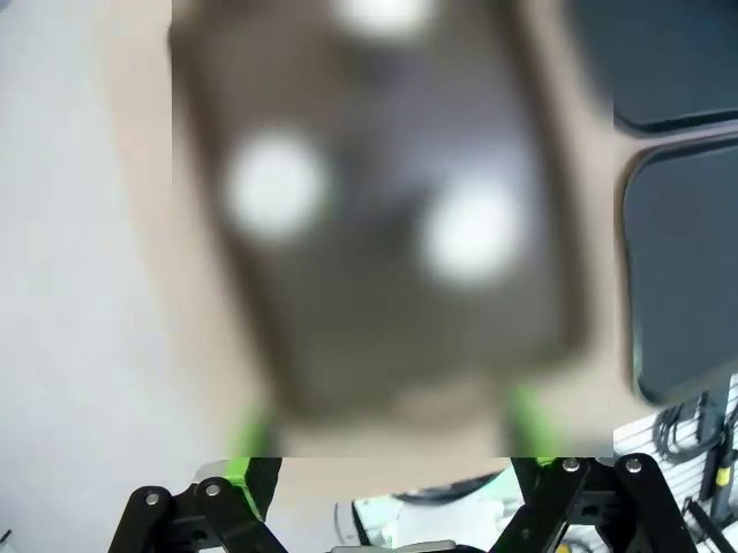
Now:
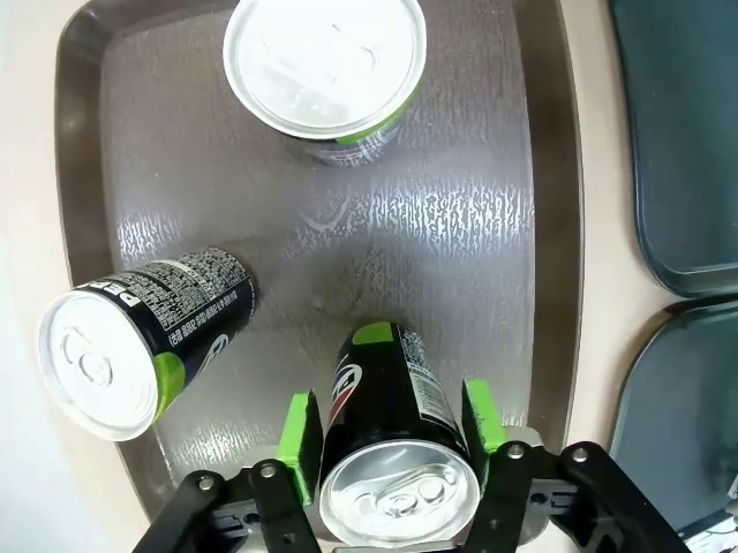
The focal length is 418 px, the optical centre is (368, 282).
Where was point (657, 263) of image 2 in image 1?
[622, 117]
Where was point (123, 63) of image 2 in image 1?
[218, 48]
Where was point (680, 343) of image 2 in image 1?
[662, 177]
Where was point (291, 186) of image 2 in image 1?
[358, 105]
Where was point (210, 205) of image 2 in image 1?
[304, 128]
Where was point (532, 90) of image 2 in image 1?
[500, 18]
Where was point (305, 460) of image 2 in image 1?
on the gripper
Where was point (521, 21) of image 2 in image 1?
out of view
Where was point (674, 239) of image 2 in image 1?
[630, 99]
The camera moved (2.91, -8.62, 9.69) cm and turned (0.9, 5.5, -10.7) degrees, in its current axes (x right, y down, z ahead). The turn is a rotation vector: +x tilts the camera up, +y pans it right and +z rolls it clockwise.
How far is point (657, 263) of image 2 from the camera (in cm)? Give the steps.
In image 1: (622, 117)
Lens distortion: too large to triangulate
Estimated depth ≈ 22.4 cm
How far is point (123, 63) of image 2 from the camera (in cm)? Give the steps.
In image 1: (218, 48)
Lens distortion: too large to triangulate
Estimated depth ≈ 19.5 cm
